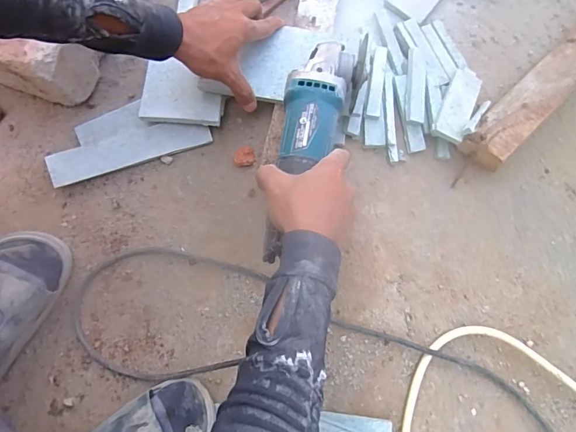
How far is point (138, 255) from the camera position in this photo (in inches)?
19.82

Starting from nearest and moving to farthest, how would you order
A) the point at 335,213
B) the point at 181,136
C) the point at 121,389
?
1. the point at 335,213
2. the point at 121,389
3. the point at 181,136

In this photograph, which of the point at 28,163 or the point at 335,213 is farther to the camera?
the point at 28,163

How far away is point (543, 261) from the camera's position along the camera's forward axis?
1.654 ft

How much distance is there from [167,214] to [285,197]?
219mm

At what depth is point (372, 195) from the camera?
1.699 ft

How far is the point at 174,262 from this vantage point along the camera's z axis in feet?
1.640

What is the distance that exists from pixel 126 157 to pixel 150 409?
294mm

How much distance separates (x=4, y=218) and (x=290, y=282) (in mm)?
422

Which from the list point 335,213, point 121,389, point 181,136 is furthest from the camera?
point 181,136

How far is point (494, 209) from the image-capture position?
0.517 metres

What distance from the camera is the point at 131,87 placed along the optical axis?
551mm

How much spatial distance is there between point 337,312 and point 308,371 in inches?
8.28

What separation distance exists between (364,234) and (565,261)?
0.249 m

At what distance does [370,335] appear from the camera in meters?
0.479

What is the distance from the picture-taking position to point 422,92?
52.2cm

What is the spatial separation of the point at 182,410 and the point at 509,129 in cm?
49.2

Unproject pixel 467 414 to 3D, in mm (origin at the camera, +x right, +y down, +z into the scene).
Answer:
(205, 226, 467)

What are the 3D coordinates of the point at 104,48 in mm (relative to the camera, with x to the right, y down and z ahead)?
(-166, -151, 370)

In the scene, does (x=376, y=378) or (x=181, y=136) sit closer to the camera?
(x=376, y=378)

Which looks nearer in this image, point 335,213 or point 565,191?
point 335,213

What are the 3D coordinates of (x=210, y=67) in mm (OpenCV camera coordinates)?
(-82, -156, 430)

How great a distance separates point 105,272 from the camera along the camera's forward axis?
0.501m
